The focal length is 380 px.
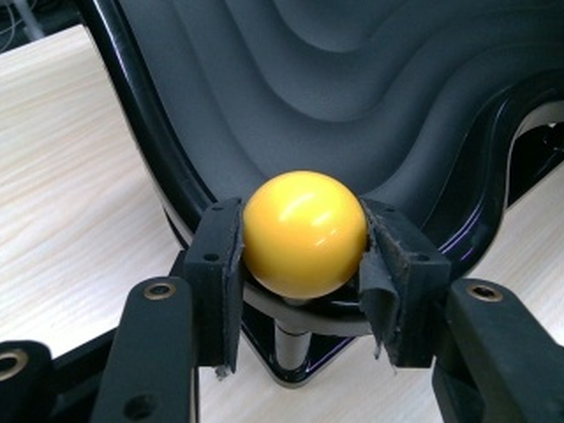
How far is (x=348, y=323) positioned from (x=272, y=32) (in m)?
0.12

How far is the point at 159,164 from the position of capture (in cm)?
10.3

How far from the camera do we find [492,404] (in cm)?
5.4

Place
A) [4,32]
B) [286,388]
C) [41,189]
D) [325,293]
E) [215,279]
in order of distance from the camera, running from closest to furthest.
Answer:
[215,279], [325,293], [286,388], [41,189], [4,32]

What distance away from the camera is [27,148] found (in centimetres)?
29.4

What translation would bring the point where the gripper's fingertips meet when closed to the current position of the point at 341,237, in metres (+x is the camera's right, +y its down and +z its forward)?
(0.008, -0.001, -0.023)

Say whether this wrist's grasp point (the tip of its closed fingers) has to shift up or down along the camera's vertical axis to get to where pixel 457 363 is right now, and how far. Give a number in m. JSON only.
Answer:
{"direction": "down", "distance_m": 0.021}

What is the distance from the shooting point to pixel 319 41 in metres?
0.17

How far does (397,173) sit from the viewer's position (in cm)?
14.3

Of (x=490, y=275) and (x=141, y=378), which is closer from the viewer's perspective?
(x=141, y=378)

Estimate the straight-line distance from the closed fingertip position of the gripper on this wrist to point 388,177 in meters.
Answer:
0.05

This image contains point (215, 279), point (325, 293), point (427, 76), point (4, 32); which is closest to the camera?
point (215, 279)

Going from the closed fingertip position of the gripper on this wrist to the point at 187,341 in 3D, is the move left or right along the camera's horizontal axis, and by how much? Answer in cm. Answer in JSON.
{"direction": "left", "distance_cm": 2.0}

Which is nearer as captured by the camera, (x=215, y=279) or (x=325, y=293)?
(x=215, y=279)

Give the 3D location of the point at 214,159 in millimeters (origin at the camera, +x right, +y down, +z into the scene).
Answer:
(-23, -18, 129)

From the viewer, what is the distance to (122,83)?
102 mm

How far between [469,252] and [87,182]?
26.2cm

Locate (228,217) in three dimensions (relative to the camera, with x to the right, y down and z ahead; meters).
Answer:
(-0.013, 0.001, 0.092)

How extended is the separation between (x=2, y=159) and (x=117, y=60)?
254 mm

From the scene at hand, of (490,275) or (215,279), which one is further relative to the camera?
(490,275)

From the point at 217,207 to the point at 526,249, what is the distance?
0.23 metres

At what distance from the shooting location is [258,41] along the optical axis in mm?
159

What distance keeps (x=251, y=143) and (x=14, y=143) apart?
25.9 cm

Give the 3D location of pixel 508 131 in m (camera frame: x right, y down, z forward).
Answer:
(0.076, -0.027, 0.131)

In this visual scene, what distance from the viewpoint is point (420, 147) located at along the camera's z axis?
149mm

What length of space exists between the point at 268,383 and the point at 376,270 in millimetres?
140

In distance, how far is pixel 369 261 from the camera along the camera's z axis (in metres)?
0.09
